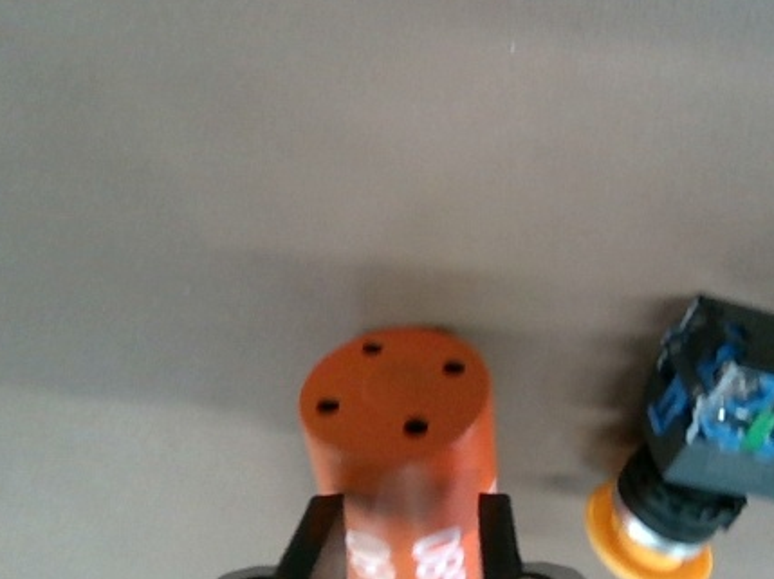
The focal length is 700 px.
Q: Looking at the wrist camera feed, what's the up/down separation between the orange cylinder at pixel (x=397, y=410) and the gripper's pointing line? A rough figure will do. Write numbers in words.
A: Up thirty-two millimetres
Q: What lateral offset do the fingertips have to make up to be aligned with the orange cylinder? A rough figure will do. Write numbers in words.
A: Left two millimetres
Q: Give me the depth of the orange cylinder. A rough figure will do. Write numbers in words.
A: One hundred fifty-five millimetres
